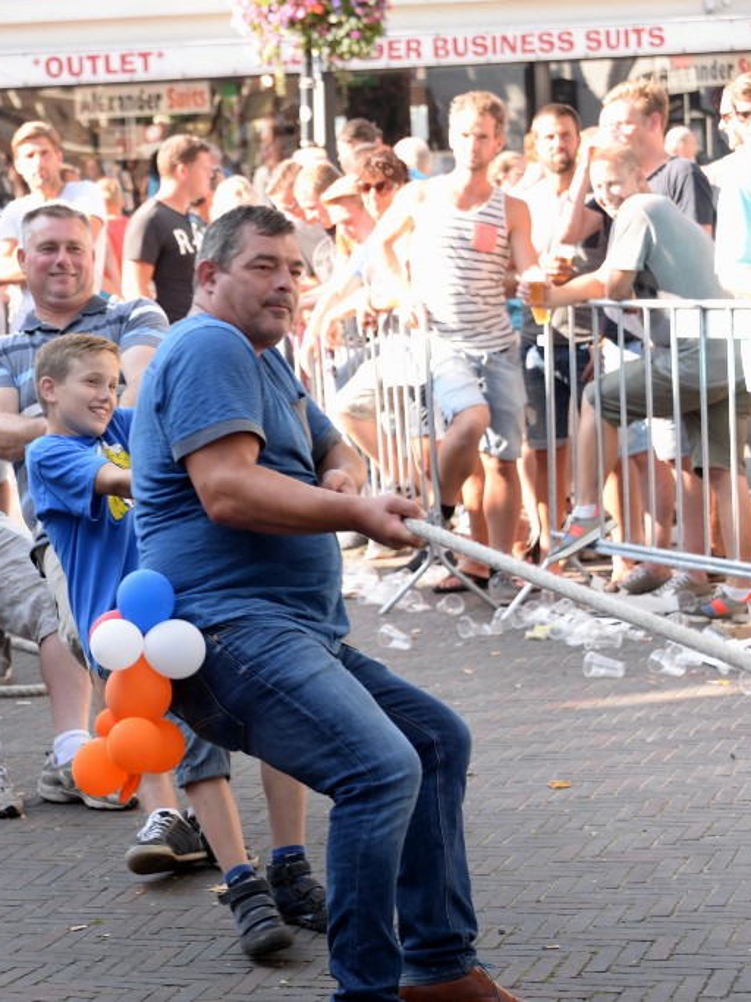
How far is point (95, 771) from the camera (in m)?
4.355
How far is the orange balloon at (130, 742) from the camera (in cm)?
421.9
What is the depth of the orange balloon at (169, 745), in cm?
425.8
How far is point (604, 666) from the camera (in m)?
7.367
